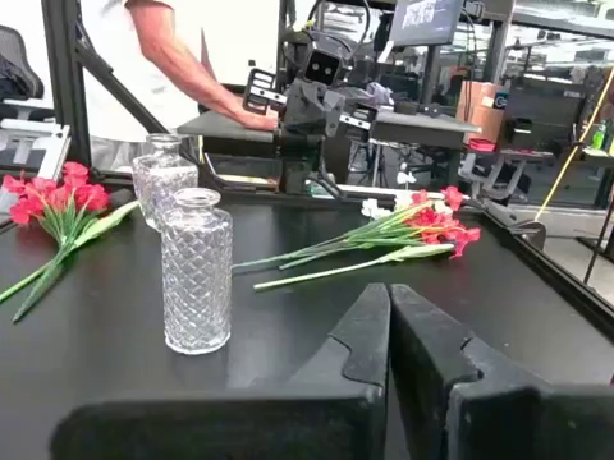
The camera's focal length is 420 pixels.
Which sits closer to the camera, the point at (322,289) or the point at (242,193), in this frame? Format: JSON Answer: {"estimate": "point at (322,289)"}
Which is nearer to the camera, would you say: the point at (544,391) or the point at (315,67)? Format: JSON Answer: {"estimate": "point at (544,391)"}
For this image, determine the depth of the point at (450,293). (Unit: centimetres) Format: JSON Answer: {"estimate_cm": 49.0}
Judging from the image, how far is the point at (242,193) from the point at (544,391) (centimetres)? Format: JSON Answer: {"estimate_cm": 74.0}
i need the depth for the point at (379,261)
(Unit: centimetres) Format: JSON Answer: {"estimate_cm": 54.9}
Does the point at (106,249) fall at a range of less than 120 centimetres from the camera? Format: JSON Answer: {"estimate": true}
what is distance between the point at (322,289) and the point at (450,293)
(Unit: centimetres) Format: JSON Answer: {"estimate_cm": 15.7}
